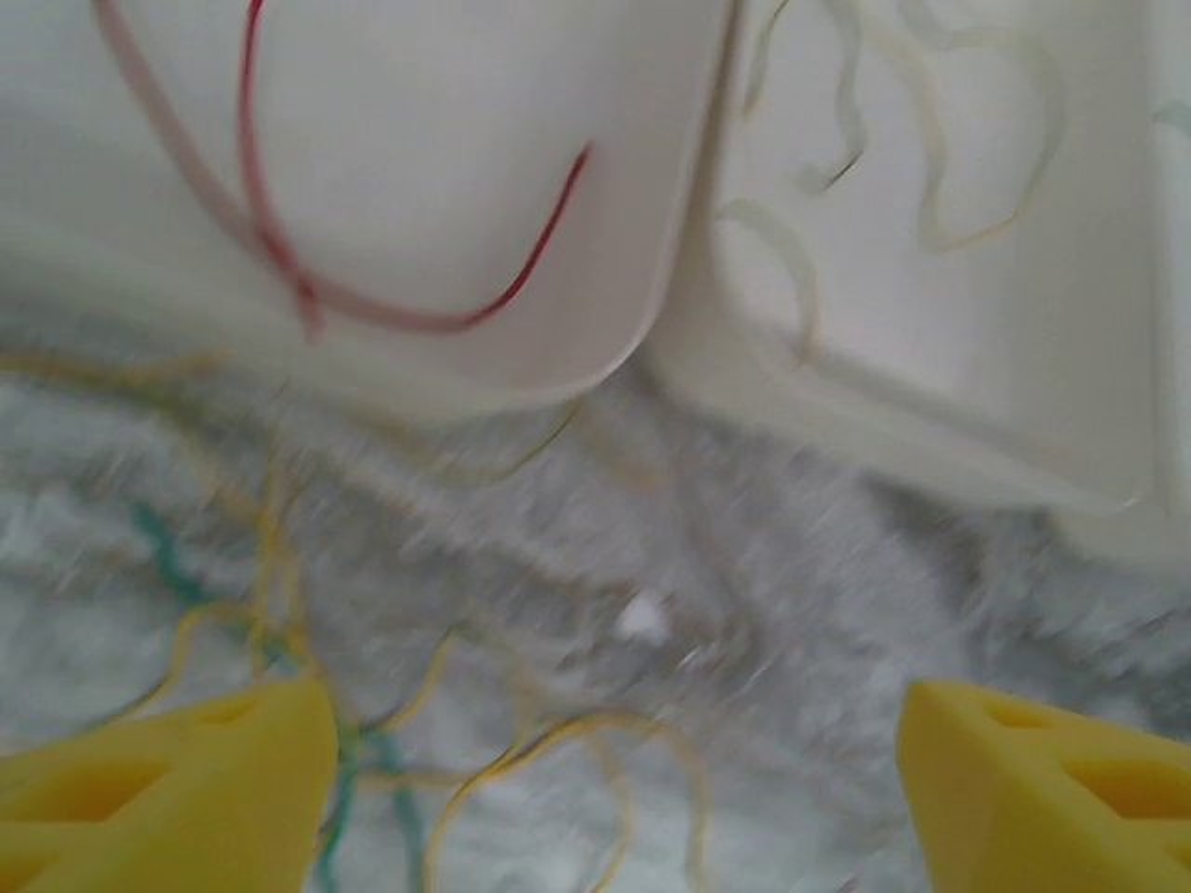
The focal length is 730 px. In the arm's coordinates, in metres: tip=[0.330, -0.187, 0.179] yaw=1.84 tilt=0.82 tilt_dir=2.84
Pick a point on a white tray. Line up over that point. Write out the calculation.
White tray: pixel (428, 121)
Where the gripper would land: (361, 656)
Gap right in the picture: about 0.008 m
Gap up in the picture: about 0.184 m
Picture right, in the arm's axes = (cos(yaw), sin(yaw)) = (cos(1.84), sin(1.84)) = (-0.266, 0.964)
Picture up, in the arm's axes = (-sin(yaw), cos(yaw)) = (-0.964, -0.266)
Move = gap right * picture right + gap up * picture up = 0.008 * (-0.266, 0.964) + 0.184 * (-0.964, -0.266) = (-0.180, -0.041) m
Target = tip + move = (0.330, -0.187) + (-0.180, -0.041) = (0.150, -0.228) m
Distance to move = sqrt((-0.180)^2 + (-0.041)^2) = 0.185 m
Lined up before the move (within 0.02 m)? 0.185 >= 0.02, so no
